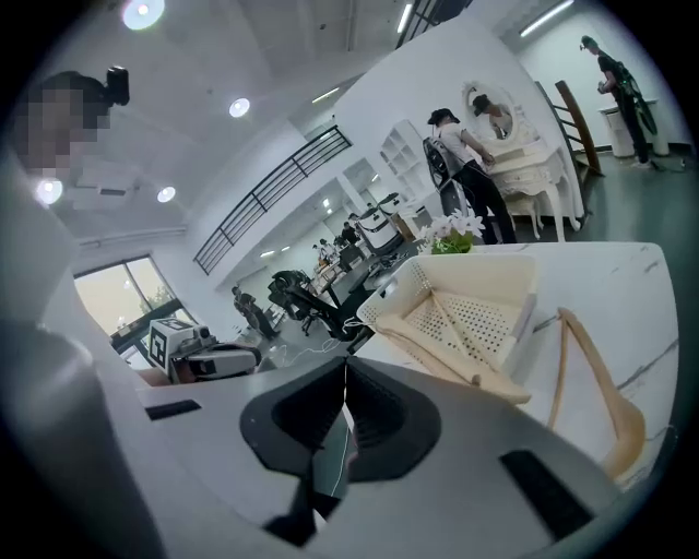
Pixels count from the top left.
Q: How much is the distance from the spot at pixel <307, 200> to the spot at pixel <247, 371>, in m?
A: 4.66 m
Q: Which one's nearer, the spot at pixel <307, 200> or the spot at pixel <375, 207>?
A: the spot at pixel <375, 207>
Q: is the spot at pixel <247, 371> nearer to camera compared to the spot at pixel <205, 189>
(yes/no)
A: yes
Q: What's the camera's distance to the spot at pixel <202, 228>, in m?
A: 3.86 m
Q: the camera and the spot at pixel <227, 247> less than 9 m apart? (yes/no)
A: yes
